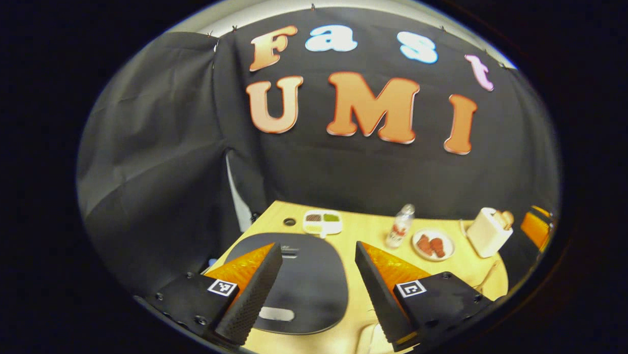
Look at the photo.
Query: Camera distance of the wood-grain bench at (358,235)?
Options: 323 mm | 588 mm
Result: 588 mm
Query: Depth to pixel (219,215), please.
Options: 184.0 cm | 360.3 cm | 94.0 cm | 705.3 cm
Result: 94.0 cm
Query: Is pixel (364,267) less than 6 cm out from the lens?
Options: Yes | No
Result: No
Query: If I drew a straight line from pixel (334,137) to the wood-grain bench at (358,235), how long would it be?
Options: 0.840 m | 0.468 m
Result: 0.468 m
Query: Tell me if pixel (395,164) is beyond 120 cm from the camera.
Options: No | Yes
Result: No
